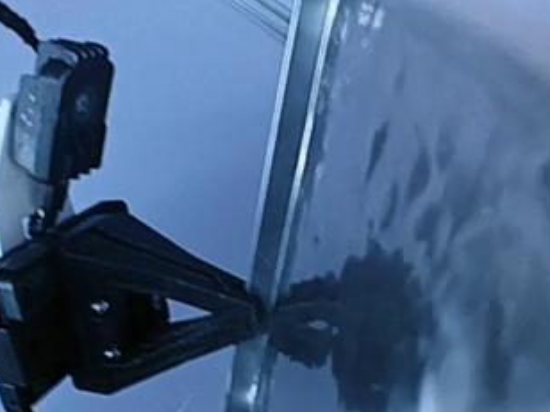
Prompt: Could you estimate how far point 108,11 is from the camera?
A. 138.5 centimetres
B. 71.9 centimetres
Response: B. 71.9 centimetres

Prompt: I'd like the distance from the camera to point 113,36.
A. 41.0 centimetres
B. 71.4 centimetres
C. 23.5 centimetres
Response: B. 71.4 centimetres

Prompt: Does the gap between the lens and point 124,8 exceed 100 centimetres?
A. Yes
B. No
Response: B. No

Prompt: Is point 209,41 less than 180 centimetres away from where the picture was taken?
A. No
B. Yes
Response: B. Yes

